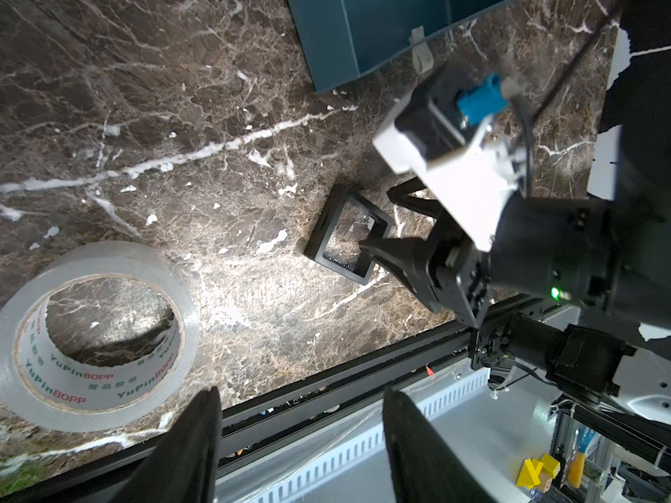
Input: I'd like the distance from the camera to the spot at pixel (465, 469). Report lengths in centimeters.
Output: Looks like 6.7 centimeters.
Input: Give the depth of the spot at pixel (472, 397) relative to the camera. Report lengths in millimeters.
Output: The camera is 489 millimeters from the spot at pixel (472, 397).
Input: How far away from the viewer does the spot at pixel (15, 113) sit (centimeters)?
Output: About 13.7 centimeters.
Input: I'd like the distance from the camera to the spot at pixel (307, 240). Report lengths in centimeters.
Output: 25.8 centimeters.
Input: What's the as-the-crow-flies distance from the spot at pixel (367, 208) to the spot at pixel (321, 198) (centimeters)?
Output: Estimated: 4.9 centimeters.
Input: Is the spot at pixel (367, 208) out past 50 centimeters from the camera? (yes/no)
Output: No.
